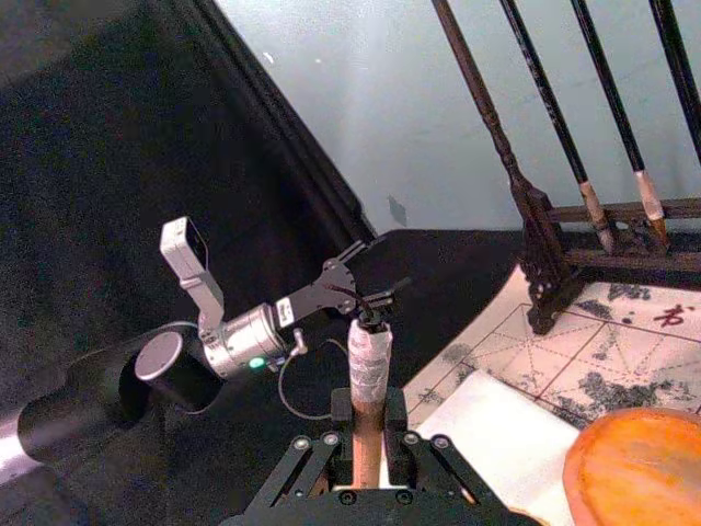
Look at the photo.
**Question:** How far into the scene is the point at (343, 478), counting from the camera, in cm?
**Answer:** 13.7 cm

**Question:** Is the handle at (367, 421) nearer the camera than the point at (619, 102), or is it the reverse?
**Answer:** the handle at (367, 421)

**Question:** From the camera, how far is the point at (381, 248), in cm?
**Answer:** 90.7 cm

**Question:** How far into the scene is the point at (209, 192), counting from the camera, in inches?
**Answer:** 36.5 in

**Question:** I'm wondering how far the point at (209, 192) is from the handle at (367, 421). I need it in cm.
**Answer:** 86.0 cm

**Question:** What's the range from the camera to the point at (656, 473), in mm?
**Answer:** 243 mm

